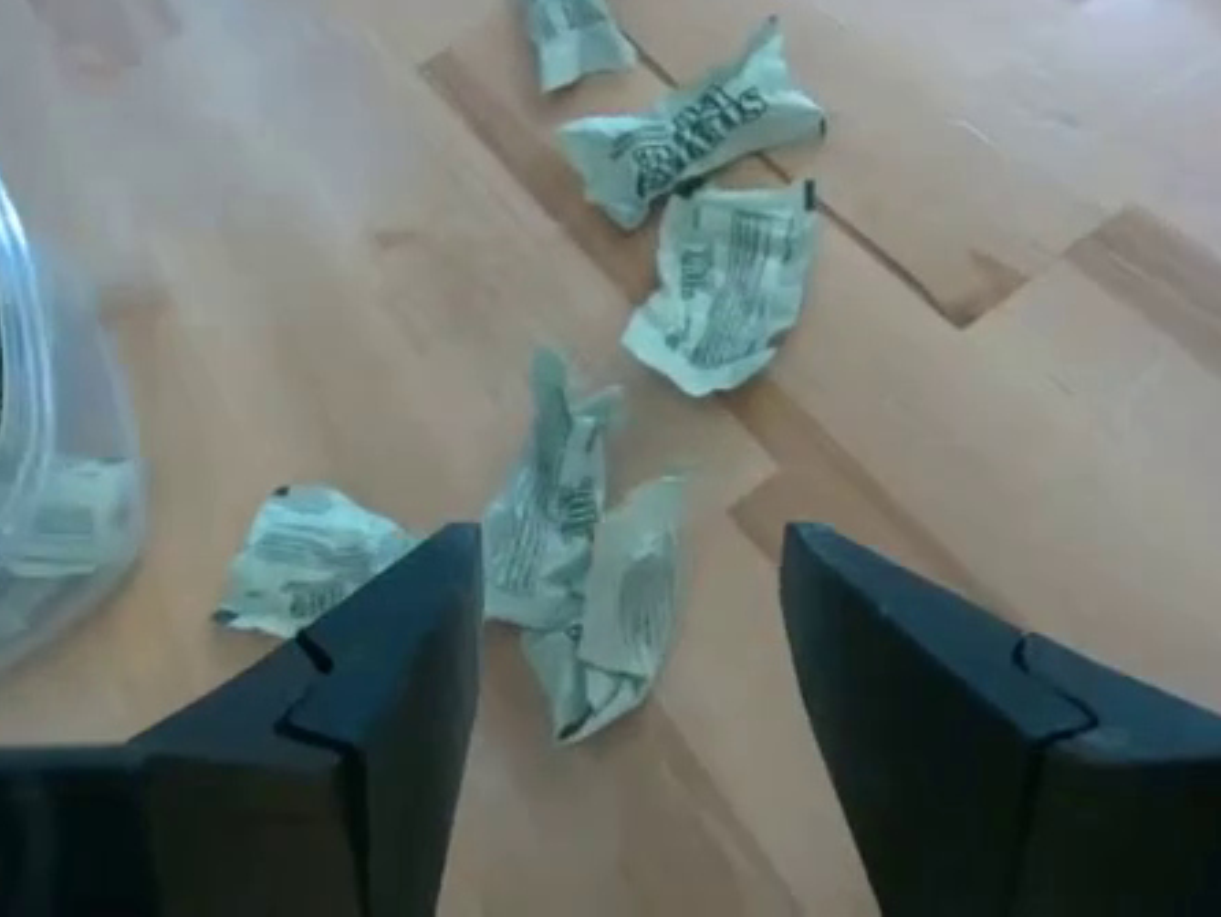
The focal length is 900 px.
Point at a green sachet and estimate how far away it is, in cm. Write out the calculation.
Pixel: (746, 110)
Endpoints: (587, 183), (792, 78)
Size in the image = √((792 − 587)² + (183 − 78)²) = 230 px
Actual size ≈ 4.9 cm
Distance from the camera = focal length × actual size / size in the image = 900 × 4.9 / 230 = 19.2 cm
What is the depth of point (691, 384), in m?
0.170
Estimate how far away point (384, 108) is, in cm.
24.1
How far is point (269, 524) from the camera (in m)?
0.186
